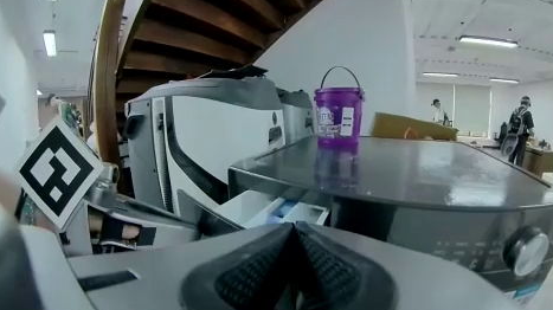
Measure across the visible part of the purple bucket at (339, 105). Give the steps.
Real size ≈ 14.2 cm
Opposite edges: (316, 105), (362, 109)
Size in the image = √((362 - 316)² + (109 - 105)²) = 46 px
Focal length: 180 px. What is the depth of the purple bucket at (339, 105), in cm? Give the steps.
Depth = focal length × real size / size in the image = 180 × 14.2 / 46 = 55.6 cm
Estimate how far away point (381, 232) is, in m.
0.20
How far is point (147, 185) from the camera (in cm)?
58.6
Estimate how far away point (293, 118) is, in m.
1.24
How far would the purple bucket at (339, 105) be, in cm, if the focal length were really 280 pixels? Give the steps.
Depth = focal length × real size / size in the image = 280 × 14.2 / 46 = 86.4 cm
